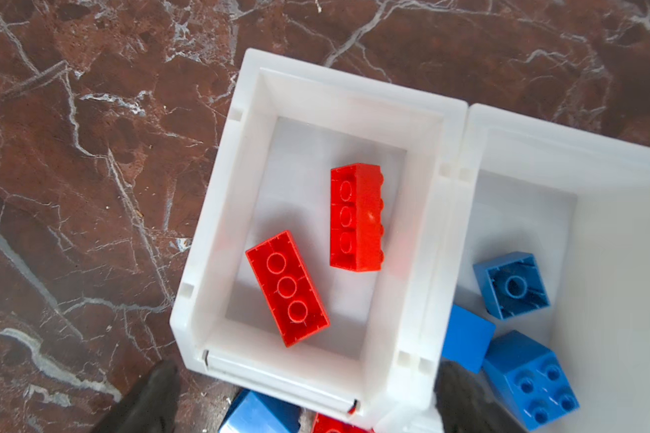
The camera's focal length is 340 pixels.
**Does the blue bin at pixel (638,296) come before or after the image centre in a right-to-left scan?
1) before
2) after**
1) before

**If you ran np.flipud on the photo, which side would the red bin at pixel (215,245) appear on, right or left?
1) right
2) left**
2) left

